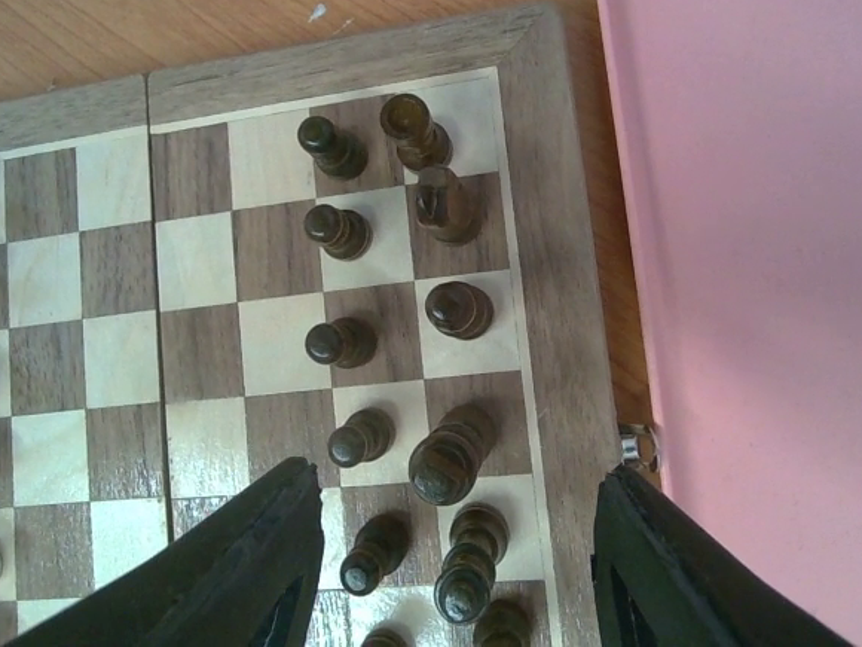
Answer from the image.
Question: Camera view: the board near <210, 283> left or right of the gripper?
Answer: Confirmed: left.

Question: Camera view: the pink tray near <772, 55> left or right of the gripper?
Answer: Confirmed: right.

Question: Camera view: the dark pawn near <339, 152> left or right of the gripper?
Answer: Confirmed: left.

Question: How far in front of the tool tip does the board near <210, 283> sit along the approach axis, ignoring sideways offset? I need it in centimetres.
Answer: Something like 10.1 centimetres.

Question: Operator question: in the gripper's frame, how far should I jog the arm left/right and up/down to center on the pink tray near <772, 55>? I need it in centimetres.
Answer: Move the gripper 10.1 centimetres to the right and 5.9 centimetres up.

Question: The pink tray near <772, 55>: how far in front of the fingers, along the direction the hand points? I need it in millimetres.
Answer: About 137 millimetres, forward only.

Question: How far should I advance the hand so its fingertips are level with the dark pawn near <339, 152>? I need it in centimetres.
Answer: The dark pawn near <339, 152>: 10.0 centimetres.

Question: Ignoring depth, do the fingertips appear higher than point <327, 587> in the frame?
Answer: Yes.

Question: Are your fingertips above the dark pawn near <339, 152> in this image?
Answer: No.

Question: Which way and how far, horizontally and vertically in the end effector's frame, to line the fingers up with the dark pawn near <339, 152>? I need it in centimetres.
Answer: The in-plane displacement from the gripper axis to the dark pawn near <339, 152> amounts to 3.7 centimetres to the left and 3.4 centimetres up.

